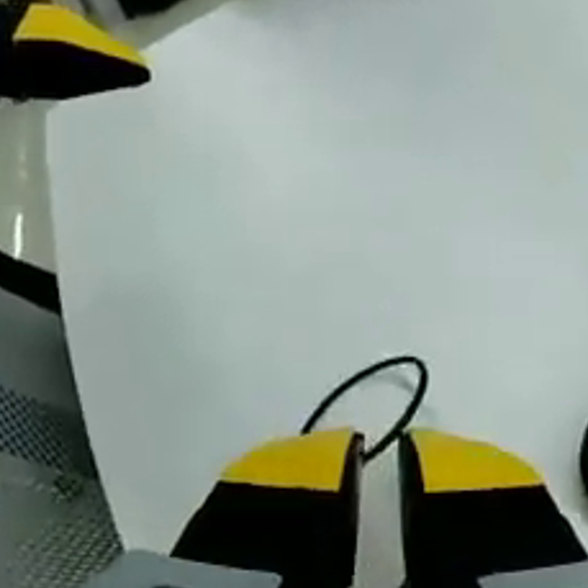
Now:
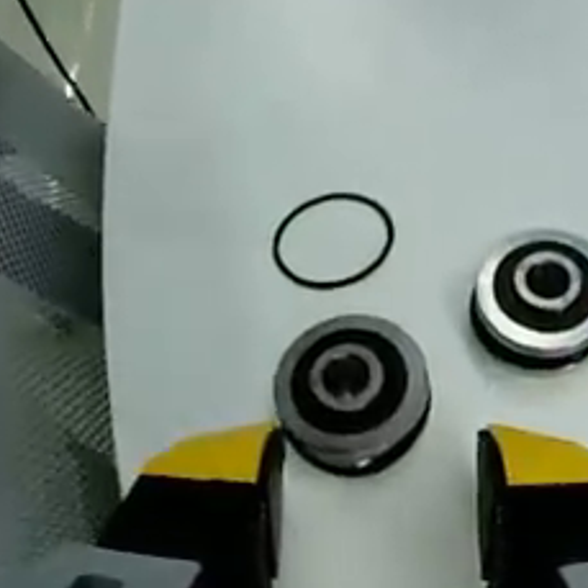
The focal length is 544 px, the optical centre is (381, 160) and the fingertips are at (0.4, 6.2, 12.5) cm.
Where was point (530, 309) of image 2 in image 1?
out of view
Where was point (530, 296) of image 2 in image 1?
out of view
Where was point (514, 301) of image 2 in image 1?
out of view
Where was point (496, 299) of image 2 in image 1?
out of view
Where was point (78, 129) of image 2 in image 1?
[32, 328]
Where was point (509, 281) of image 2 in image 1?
out of view
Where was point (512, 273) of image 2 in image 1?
out of view
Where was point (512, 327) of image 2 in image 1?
out of view
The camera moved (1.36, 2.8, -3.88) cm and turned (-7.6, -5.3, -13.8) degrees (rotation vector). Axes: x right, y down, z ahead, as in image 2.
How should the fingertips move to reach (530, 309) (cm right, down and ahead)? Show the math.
Match in image 1: out of view, so can't triangulate
Estimated depth ≈ 14.3 cm
Right of the camera ≈ 4.1 cm
Down from the camera ≈ 4.1 cm
Offset = (right, down, depth) - fingertips = (4.1, 4.1, 14.3) - (0.4, 6.2, 12.5) = (3.7, -2.1, 1.8) cm
Would the fingertips close on that exact spot? no
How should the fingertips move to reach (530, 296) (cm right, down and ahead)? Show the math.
Match in image 1: out of view, so can't triangulate
Estimated depth ≈ 14.4 cm
Right of the camera ≈ 4.1 cm
Down from the camera ≈ 3.8 cm
Offset = (right, down, depth) - fingertips = (4.1, 3.8, 14.4) - (0.4, 6.2, 12.5) = (3.7, -2.4, 1.9) cm
Would the fingertips close on that exact spot? no
